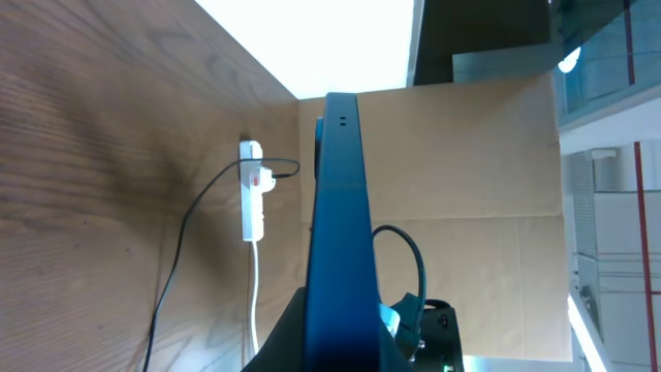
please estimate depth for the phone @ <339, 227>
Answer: Looks like 3.2 inches.
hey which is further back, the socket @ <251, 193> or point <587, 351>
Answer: That would be point <587, 351>.
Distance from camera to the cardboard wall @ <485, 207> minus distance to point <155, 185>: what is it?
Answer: 20.4 inches behind.
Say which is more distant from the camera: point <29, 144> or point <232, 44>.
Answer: Point <232, 44>.
